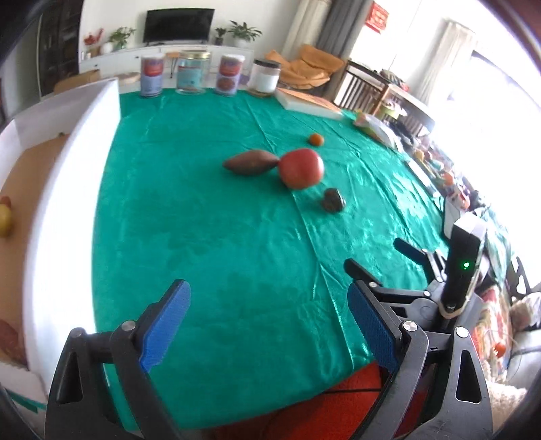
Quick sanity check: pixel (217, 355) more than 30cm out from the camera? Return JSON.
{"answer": false}
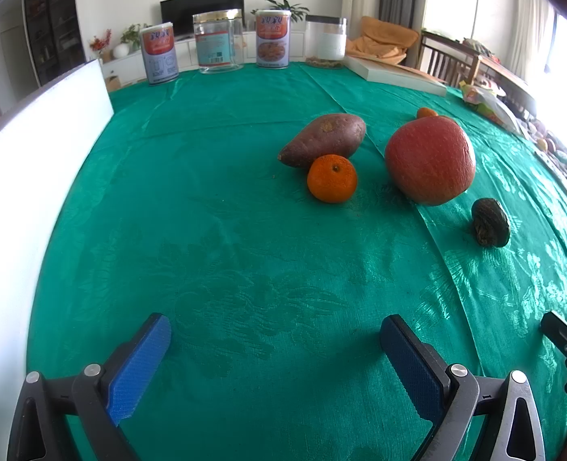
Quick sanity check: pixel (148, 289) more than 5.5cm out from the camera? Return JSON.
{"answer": true}
